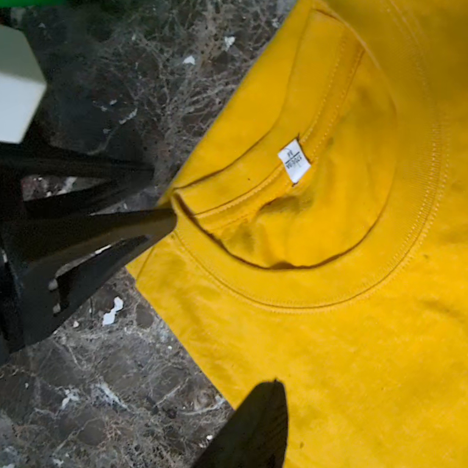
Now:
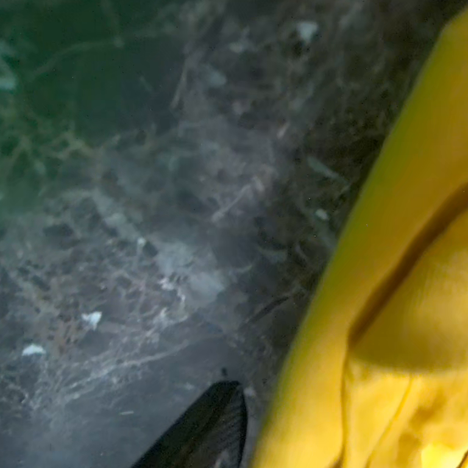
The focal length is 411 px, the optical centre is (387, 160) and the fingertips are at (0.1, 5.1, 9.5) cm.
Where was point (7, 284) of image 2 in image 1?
[202, 4]
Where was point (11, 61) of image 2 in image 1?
out of view
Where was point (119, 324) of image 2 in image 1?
[239, 50]
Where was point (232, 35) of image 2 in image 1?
out of view
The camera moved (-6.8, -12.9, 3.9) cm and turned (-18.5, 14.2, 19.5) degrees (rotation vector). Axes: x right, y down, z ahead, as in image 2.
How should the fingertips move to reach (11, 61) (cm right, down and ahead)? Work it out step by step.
In image 1: out of view, so can't triangulate
Depth by eye ≈ 8.8 cm
Right of the camera = (x − centre x) × depth / focal length = (11 − 387) × 8.8 / 411 = -8.1 cm
Down from the camera = (y − centre y) × depth / focal length = (61 − 160) × 8.8 / 411 = -2.1 cm
From the fingertips = (right, down, depth) − fingertips = (-8.1, -2.1, 8.8) − (0.1, 5.1, 9.5) = (-8.2, -7.2, -0.7) cm
Is that point where the fingertips would close? no
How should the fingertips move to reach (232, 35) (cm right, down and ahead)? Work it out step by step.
In image 1: out of view, so can't triangulate
Depth by eye ≈ 8.6 cm
Right of the camera ≈ -3.2 cm
Down from the camera ≈ -2.4 cm
From the fingertips = (right, down, depth) − fingertips = (-3.2, -2.4, 8.6) − (0.1, 5.1, 9.5) = (-3.3, -7.5, -0.9) cm
Is that point where the fingertips would close? no
